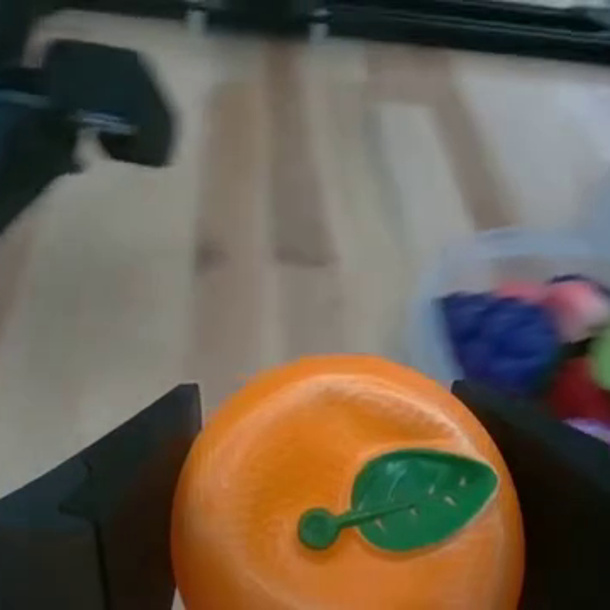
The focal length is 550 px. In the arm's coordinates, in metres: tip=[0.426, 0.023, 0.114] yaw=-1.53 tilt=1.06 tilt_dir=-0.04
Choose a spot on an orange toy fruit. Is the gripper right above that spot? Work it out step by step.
Orange toy fruit: at (349, 492)
Spot straight below the gripper: (256, 572)
Gap right in the picture ≈ -0.004 m
Gap up in the picture ≈ -0.027 m (measured in the arm's xy plane; from this camera angle, the point appears above the landing spot)
Picture right, in the arm's axes = (cos(yaw), sin(yaw)) = (cos(-1.53), sin(-1.53)) = (0.041, -0.999)
Picture up, in the arm's axes = (-sin(yaw), cos(yaw)) = (0.999, 0.041)
Move = gap right × picture right + gap up × picture up = -0.004 × (0.041, -0.999) + (-0.027) × (0.999, 0.041) = (-0.027, 0.003) m
Target = tip + move = (0.426, 0.023) + (-0.027, 0.003) = (0.399, 0.026) m
Length of the move = √((-0.027)² + 0.003²) = 0.027 m
Lined up (within 0.02 m)? 0.027 ≥ 0.02, so no
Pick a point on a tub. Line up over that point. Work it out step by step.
Tub: at (580, 366)
Spot straight below the gripper: (256, 572)
Gap right in the picture ≈ 0.135 m
Gap up in the picture ≈ 0.078 m
Picture right, in the arm's axes = (cos(yaw), sin(yaw)) = (cos(-1.53), sin(-1.53)) = (0.041, -0.999)
Picture up, in the arm's axes = (-sin(yaw), cos(yaw)) = (0.999, 0.041)
Move = gap right × picture right + gap up × picture up = 0.135 × (0.041, -0.999) + 0.078 × (0.999, 0.041) = (0.083, -0.132) m
Target = tip + move = (0.426, 0.023) + (0.083, -0.132) = (0.509, -0.109) m
Length of the move = √(0.083² + (-0.132)²) = 0.156 m
Lined up before the move (within 0.02 m)? 0.156 ≥ 0.02, so no
